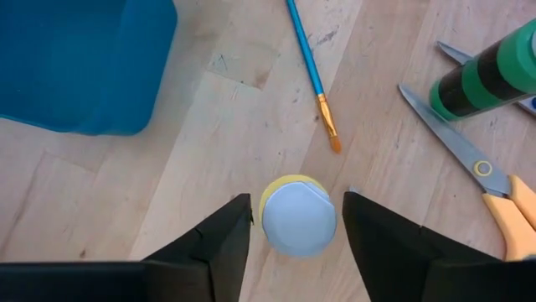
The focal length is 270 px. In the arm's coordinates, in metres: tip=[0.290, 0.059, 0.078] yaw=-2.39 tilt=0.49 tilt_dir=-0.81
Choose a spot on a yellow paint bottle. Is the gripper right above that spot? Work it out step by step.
Yellow paint bottle: pixel (295, 216)
Going straight down, the gripper lands at: (295, 201)
Gap right in the image ≈ -0.001 m
Gap up in the image ≈ -0.004 m
Image right, in the arm's axes = (cos(yaw), sin(yaw)) = (cos(-2.39), sin(-2.39)) = (-0.731, -0.683)
Image up, in the arm's axes = (-sin(yaw), cos(yaw)) = (0.683, -0.731)
Move = gap right × image right + gap up × image up = -0.001 × (-0.731, -0.683) + (-0.004) × (0.683, -0.731) = (-0.002, 0.004) m
New position = tip + move = (0.290, 0.059) + (-0.002, 0.004) = (0.288, 0.063) m
Length of the move = √((-0.002)² + 0.004²) = 0.004 m
Lined up (within 0.02 m)? 0.004 < 0.02, so yes
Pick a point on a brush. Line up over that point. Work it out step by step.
Brush: pixel (311, 71)
Going straight down, the gripper lands at: (295, 201)
Gap right in the image ≈ 0.020 m
Gap up in the image ≈ 0.090 m
Image right, in the arm's axes = (cos(yaw), sin(yaw)) = (cos(-2.39), sin(-2.39)) = (-0.731, -0.683)
Image up, in the arm's axes = (-sin(yaw), cos(yaw)) = (0.683, -0.731)
Move = gap right × image right + gap up × image up = 0.020 × (-0.731, -0.683) + 0.090 × (0.683, -0.731) = (0.047, -0.079) m
New position = tip + move = (0.290, 0.059) + (0.047, -0.079) = (0.337, -0.020) m
Length of the move = √(0.047² + (-0.079)²) = 0.092 m
Lined up before the move (within 0.02 m)? 0.092 ≥ 0.02, so no
